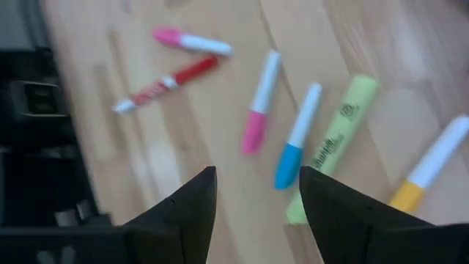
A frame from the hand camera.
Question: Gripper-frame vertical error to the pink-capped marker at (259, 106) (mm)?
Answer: up 8

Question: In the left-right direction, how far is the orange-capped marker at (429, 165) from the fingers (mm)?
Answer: right 114

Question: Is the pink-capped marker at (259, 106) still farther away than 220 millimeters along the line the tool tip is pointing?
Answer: Nope

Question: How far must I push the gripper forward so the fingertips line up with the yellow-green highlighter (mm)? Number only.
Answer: 62

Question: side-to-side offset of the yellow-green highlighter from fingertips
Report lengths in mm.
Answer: right 61

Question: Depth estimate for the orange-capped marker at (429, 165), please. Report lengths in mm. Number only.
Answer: 150

